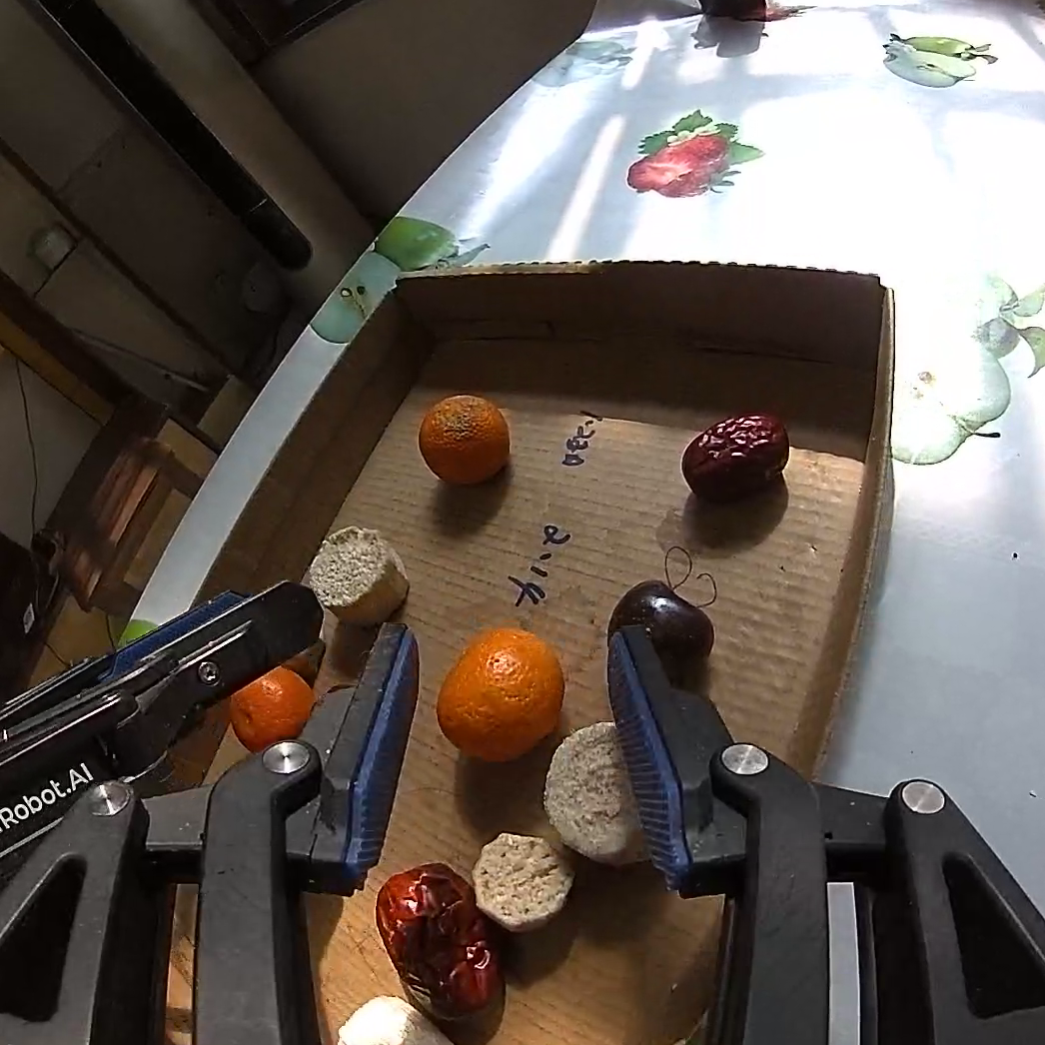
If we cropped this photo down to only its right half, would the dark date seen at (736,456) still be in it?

yes

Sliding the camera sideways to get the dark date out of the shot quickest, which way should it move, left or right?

left

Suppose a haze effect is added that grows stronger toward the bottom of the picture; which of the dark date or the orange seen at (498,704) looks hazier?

the orange

